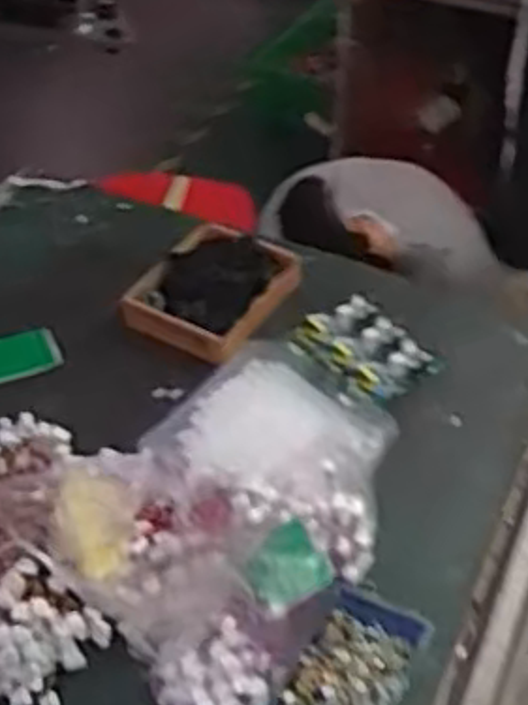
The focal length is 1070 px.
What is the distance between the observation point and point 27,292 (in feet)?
4.263

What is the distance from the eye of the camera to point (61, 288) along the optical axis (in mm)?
1297

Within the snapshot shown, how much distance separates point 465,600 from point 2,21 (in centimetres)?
127.9

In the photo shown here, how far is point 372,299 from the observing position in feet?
4.073

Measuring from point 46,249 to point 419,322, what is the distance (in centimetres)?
49.1

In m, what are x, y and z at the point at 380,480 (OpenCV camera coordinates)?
(0.119, 0.129, 1.090)

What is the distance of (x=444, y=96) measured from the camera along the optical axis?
2386mm

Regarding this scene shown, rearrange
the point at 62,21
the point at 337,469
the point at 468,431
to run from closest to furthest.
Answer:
1. the point at 337,469
2. the point at 468,431
3. the point at 62,21

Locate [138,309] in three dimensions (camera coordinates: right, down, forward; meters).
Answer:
(-0.143, -0.050, 1.226)

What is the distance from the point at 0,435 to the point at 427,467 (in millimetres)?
425

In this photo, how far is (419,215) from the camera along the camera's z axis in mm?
1718

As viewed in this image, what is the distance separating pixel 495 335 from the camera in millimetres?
1209

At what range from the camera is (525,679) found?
909mm

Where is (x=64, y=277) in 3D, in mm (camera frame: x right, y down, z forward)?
(-242, -93, 1317)

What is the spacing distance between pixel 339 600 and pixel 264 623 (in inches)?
2.91

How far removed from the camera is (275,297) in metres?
1.245

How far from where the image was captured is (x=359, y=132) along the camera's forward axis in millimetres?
2639

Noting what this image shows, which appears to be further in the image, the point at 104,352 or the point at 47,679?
the point at 104,352

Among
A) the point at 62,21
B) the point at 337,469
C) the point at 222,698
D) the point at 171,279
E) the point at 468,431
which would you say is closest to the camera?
the point at 222,698

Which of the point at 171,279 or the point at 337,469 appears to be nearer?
the point at 337,469

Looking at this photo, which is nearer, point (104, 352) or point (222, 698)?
point (222, 698)

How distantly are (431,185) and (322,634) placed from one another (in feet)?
3.484

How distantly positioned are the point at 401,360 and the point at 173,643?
0.438 metres
